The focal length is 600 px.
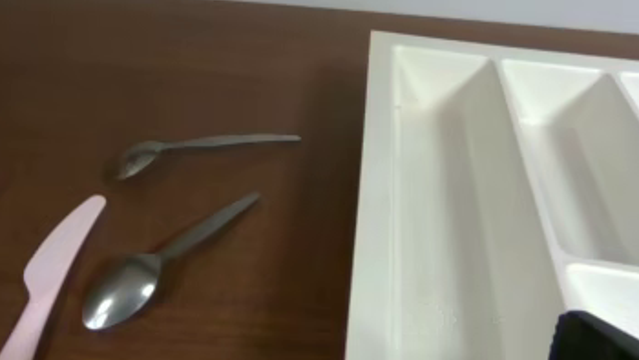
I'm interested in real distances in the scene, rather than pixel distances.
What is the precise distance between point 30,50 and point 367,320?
39.8 centimetres

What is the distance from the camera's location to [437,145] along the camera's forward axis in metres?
0.429

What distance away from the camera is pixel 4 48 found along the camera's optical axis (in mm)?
485

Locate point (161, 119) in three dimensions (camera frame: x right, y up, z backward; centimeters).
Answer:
(-11.5, 4.4, -42.2)

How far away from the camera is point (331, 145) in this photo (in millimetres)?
416

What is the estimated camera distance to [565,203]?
39.5 cm

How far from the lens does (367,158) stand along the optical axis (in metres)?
0.330

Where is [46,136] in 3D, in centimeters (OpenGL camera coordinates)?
(-19.0, 3.0, -39.6)

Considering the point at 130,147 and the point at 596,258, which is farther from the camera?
the point at 130,147

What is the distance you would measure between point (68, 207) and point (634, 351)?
0.325 m

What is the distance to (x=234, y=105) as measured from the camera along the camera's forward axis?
1.463 feet

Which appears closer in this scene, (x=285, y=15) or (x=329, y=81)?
(x=329, y=81)

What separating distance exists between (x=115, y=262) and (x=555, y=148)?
31.6 centimetres

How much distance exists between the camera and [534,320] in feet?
0.974

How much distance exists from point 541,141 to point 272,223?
22.0cm

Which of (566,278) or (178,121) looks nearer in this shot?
(566,278)

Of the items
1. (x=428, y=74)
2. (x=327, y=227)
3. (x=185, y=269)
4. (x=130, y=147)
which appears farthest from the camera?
(x=428, y=74)

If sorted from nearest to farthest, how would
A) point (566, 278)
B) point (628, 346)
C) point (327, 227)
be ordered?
point (628, 346), point (566, 278), point (327, 227)

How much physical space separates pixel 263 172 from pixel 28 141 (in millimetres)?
163

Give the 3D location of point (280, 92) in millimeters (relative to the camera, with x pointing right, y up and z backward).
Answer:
(-32, 70, -466)

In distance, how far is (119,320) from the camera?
0.284 m

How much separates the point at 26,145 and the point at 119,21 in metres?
0.205

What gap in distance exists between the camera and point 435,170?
40.6 centimetres
